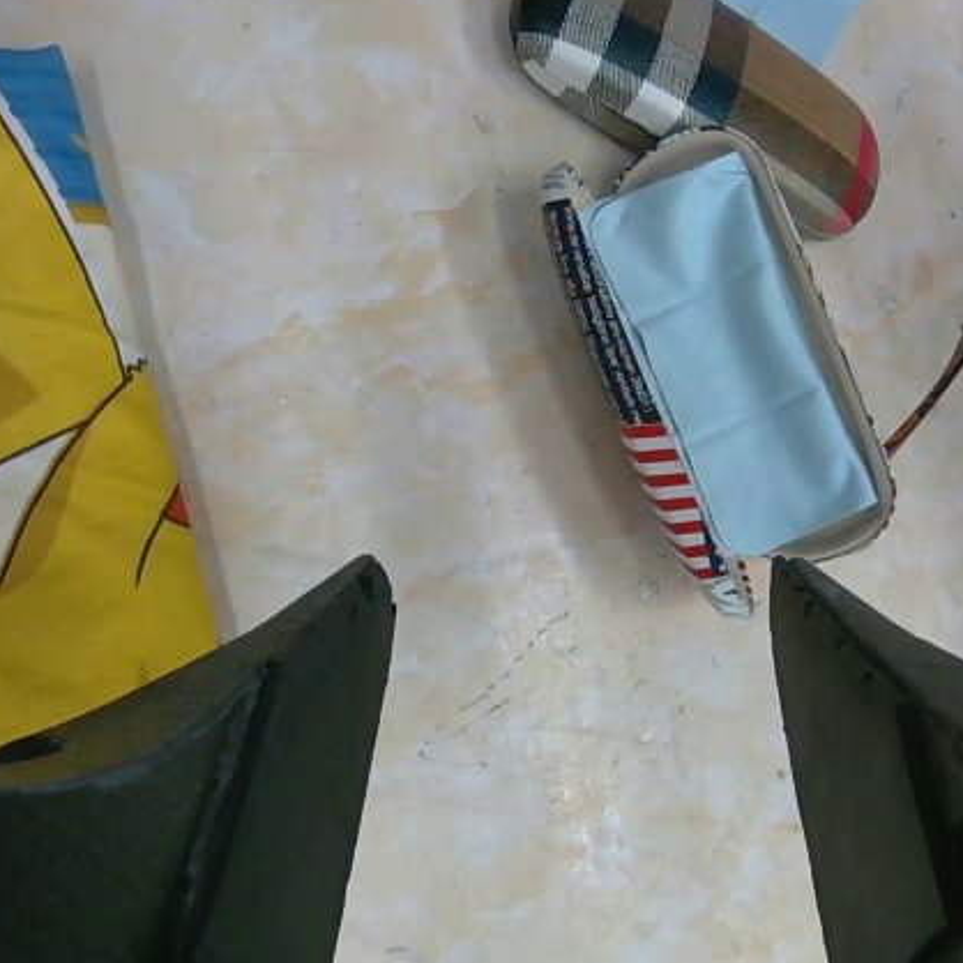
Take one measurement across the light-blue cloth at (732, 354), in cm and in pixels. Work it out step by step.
True size ~ 13.6 cm
Edges: (659, 182), (809, 533)
Size in the image = sqrt((809 - 659)**2 + (533 - 182)**2) = 382 px
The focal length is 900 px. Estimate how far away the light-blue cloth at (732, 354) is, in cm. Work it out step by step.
Depth = focal length * true size / size in the image = 900 * 13.6 / 382 = 32.0 cm
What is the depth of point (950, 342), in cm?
40.2
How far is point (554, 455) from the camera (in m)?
0.32
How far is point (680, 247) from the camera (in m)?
0.32
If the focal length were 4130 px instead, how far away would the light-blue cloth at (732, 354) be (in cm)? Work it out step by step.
Depth = focal length * true size / size in the image = 4130 * 13.6 / 382 = 147.0 cm
